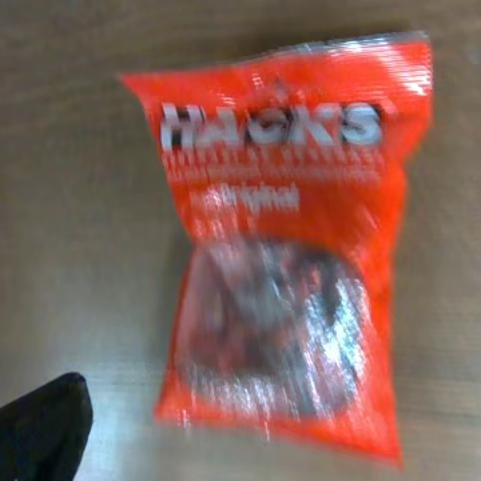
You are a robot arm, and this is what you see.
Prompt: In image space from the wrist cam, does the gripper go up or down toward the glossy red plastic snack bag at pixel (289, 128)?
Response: Camera frame says up.

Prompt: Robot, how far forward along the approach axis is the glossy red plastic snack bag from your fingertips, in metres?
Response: About 0.09 metres.

